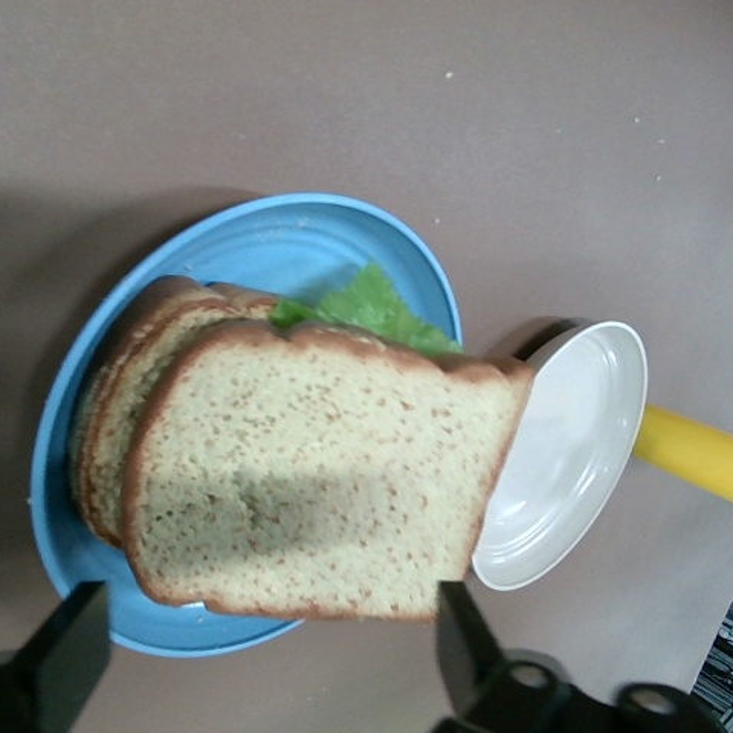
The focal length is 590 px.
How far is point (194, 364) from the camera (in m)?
0.18
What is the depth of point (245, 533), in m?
0.20
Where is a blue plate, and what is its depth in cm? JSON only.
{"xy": [298, 245], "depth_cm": 23.4}
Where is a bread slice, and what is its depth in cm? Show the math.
Location: (315, 464)
Edge pixels: (300, 617), (343, 329)
Apparent size = sqrt((343 - 300)^2 + (617 - 329)^2) = 291 px
Physical size: about 10.5 cm
Depth = focal length * physical size / apparent size = 590 * 10.5 / 291 = 21.3 cm
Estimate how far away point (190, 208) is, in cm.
21.3
